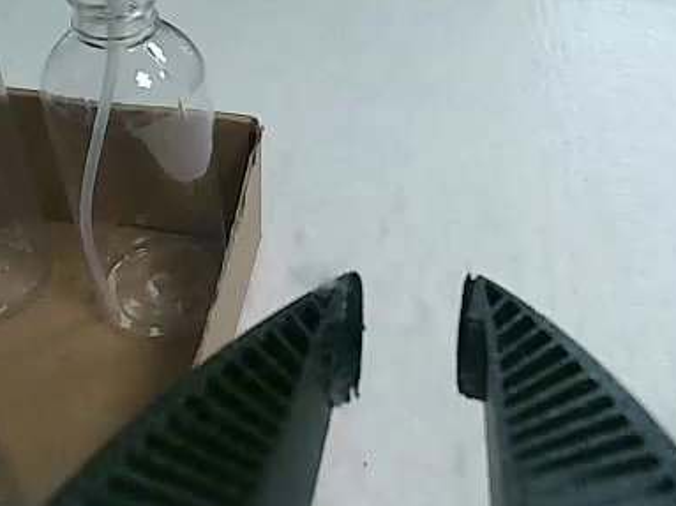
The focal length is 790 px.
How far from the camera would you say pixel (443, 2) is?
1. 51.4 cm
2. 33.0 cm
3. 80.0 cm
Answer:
1
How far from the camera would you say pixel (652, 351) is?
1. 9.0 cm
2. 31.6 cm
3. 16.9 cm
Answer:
2
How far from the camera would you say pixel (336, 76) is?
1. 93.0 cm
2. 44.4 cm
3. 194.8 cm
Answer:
2
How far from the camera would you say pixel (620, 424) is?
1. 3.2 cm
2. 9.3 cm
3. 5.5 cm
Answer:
2
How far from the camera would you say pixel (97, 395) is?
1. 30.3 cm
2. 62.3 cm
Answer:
1
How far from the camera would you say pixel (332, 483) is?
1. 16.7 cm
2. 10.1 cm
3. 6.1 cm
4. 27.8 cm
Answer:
4
